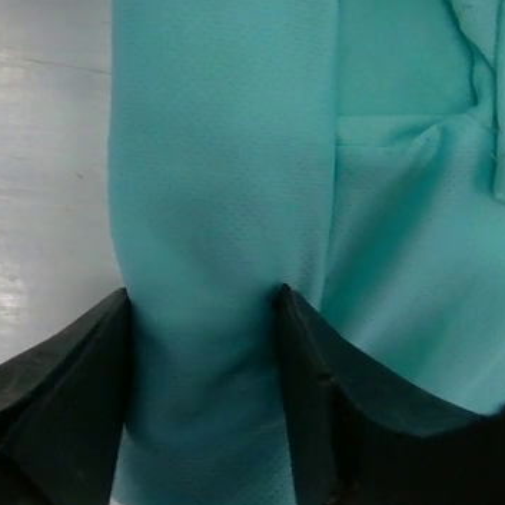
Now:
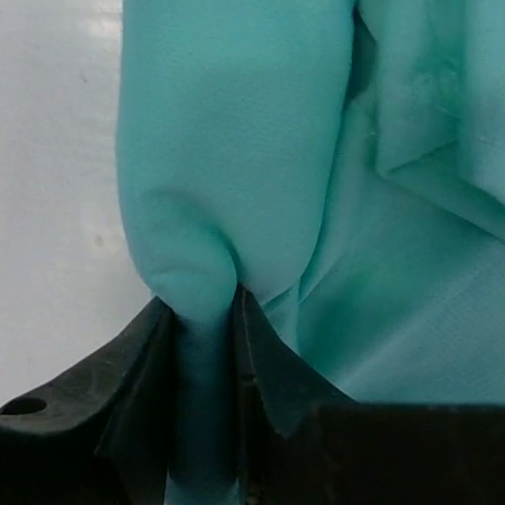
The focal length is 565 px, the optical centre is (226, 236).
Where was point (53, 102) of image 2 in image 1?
[47, 198]
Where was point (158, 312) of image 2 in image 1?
on the gripper
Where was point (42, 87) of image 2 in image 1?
[34, 184]
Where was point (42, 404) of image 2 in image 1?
on the gripper
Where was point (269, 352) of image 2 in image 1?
on the gripper
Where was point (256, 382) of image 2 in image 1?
on the gripper
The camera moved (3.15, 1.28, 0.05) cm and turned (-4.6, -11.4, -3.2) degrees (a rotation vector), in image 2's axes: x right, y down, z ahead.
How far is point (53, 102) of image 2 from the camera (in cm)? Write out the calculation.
Same point in image 1: (47, 198)
Lens distortion: small
With the camera's turn undone = (47, 198) rotated by (4.6, 11.4, 3.2) degrees = (167, 148)
Parallax in x = 167 - 53 = 114 px
Pixels from centre = 167 - 226 = -59 px
Depth = (focal length × move right - pixels from centre × move ahead) / parallax = (565 × 3.15 - (-59) × 0.05) / 114 = (1779.75 - (-2.95)) / 114 = 1782.7 / 114 = 15.6 cm
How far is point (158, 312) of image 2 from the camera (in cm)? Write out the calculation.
Same point in image 1: it moves with the camera, so can't triangulate
Depth by eye ≈ 12.5 cm
